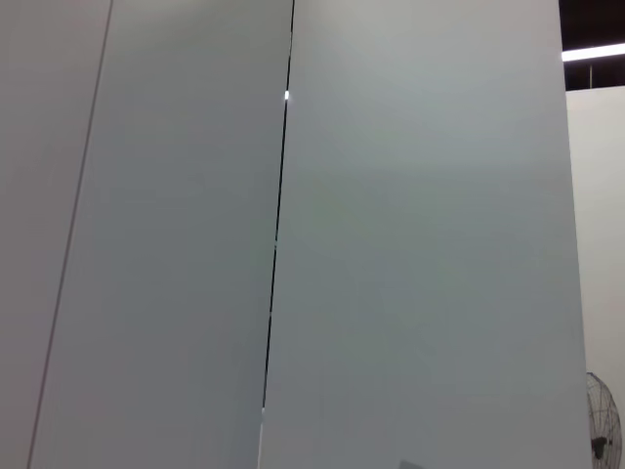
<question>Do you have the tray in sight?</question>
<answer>Nope.</answer>
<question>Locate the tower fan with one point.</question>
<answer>Not in this picture.</answer>
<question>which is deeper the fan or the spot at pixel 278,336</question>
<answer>The fan.</answer>
